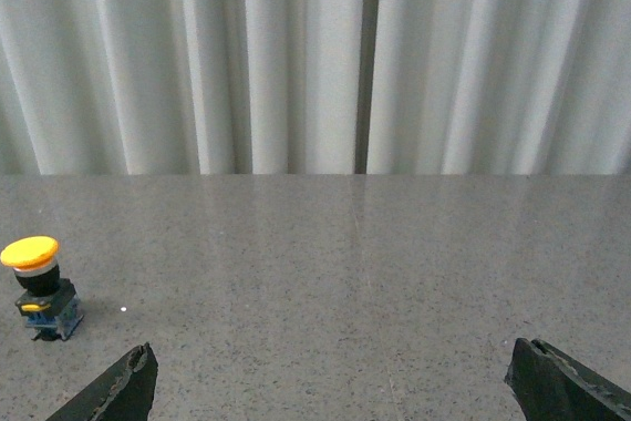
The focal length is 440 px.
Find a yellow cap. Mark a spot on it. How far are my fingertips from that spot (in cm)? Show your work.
Where the fingertips would meet: at (319, 355), depth ≈ 10.0 cm
Yellow cap: at (32, 252), depth ≈ 31.4 cm
Ahead = object depth − fingertip depth = 31.4 − 10.0 = 21.4 cm
Right of the fingertips ≈ -18.9 cm
Down from the fingertips ≈ -2.6 cm
Distance = √(ahead² + right² + down²) = √(21.4² + (-18.9)² + (-2.6)²) = 28.7 cm
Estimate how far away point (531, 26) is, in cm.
58.4
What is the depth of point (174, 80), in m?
0.662
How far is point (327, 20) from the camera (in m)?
0.581
